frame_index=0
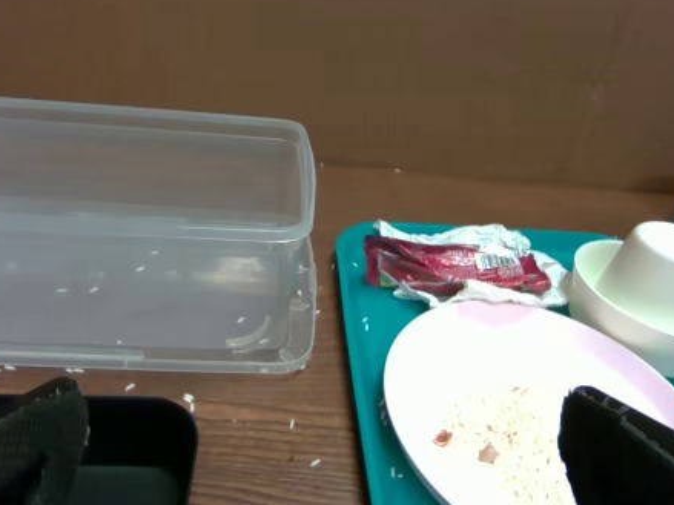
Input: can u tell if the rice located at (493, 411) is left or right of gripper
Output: right
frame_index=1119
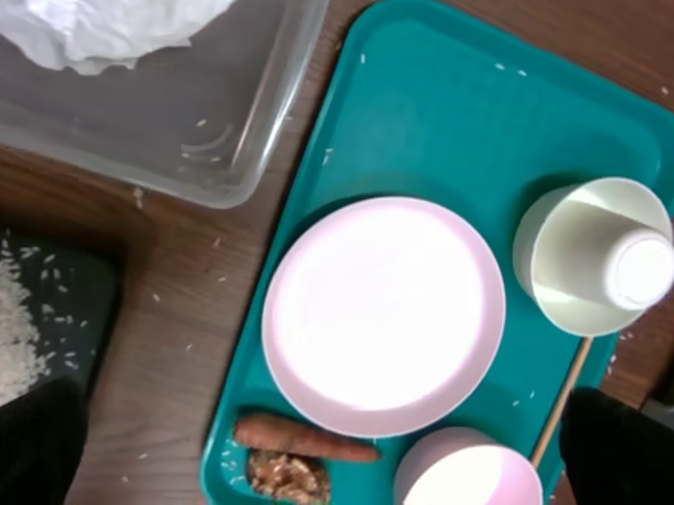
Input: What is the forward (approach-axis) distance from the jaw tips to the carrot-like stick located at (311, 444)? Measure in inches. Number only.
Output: 8
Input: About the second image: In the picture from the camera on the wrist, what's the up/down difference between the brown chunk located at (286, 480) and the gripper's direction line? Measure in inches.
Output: down by 10
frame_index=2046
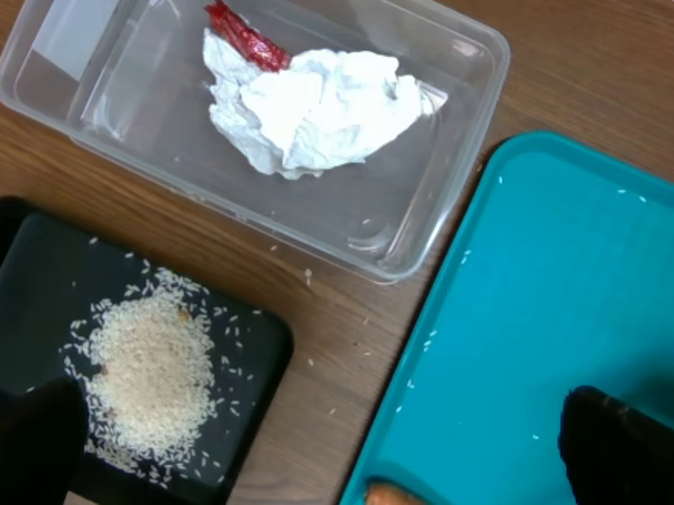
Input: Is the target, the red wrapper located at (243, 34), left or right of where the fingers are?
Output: left
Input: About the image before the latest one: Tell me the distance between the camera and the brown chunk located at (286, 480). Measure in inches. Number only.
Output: 15
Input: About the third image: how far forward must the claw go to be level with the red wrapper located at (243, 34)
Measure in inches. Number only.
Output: 14
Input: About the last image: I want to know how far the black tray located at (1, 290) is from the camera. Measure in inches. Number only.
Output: 17
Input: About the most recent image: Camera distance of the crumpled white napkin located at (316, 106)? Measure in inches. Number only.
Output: 15
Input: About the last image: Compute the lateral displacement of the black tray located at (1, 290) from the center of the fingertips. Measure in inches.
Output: left by 11
